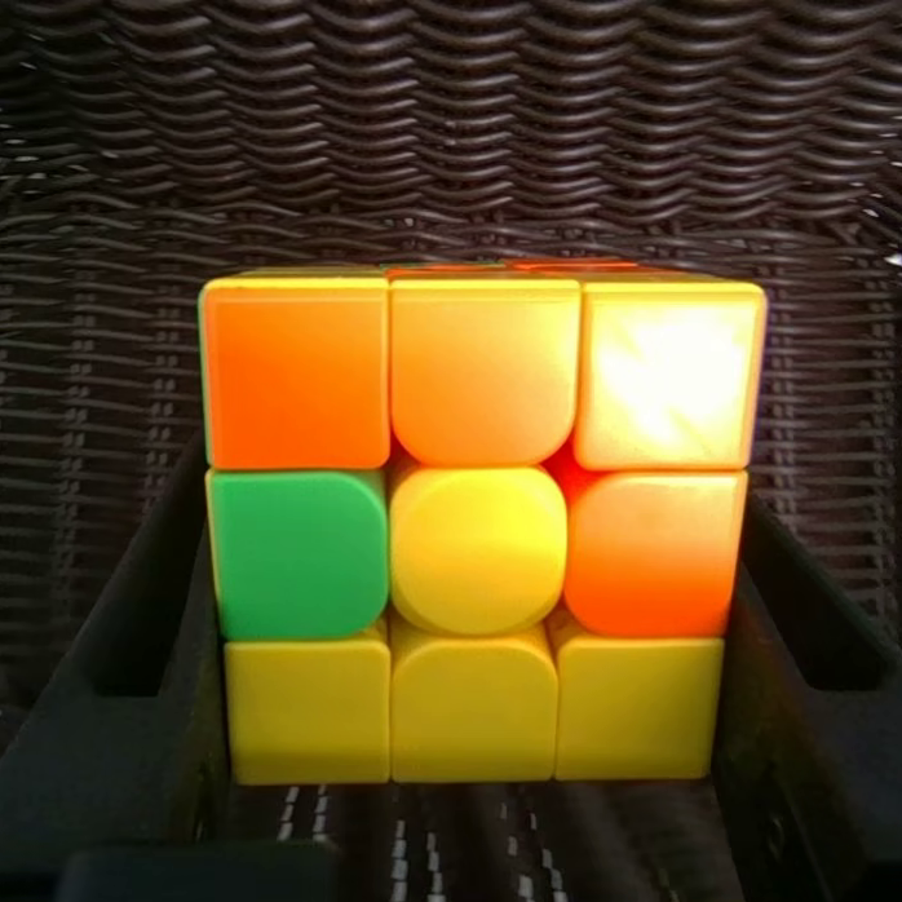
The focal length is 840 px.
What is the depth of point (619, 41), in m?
0.153
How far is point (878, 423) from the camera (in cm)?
20.1
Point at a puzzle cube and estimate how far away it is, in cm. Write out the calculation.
Position in the image: (474, 517)
Edges: (390, 551), (566, 551)
Apparent span = 566 - 390 = 176 px
True span ≈ 2.0 cm
Depth = focal length × true span / apparent span = 840 × 2.0 / 176 = 9.5 cm
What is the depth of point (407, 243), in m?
0.204
